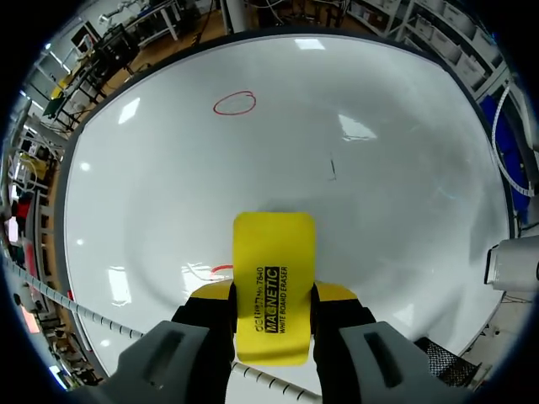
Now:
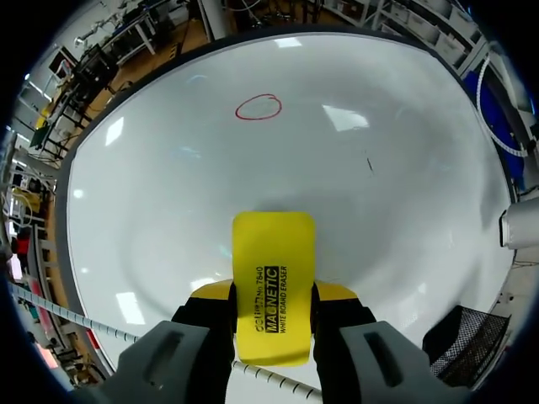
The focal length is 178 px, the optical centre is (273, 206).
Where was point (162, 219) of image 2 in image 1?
[153, 195]
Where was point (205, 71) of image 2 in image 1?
[220, 63]
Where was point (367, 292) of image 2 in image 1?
hidden
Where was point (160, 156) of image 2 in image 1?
[163, 137]
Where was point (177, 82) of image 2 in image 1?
[193, 69]
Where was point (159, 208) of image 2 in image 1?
[152, 185]
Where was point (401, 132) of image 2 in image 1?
[405, 149]
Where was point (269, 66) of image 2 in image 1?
[281, 64]
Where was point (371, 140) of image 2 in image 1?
[369, 152]
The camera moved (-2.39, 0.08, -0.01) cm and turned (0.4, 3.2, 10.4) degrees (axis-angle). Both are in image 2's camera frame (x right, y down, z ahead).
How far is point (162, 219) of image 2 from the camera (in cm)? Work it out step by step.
In image 1: (153, 195)
Lens distortion: too large to triangulate
Estimated depth ≈ 13.4 cm
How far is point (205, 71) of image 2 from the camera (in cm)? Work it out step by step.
In image 1: (220, 63)
Lens distortion: too large to triangulate
Estimated depth ≈ 16.6 cm
